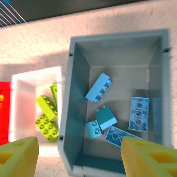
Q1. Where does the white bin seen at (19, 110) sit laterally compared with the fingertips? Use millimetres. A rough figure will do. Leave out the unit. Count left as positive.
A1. +130

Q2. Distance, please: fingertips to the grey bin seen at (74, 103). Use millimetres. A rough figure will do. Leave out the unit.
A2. 161

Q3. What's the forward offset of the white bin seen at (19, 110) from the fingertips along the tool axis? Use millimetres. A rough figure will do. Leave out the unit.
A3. 195

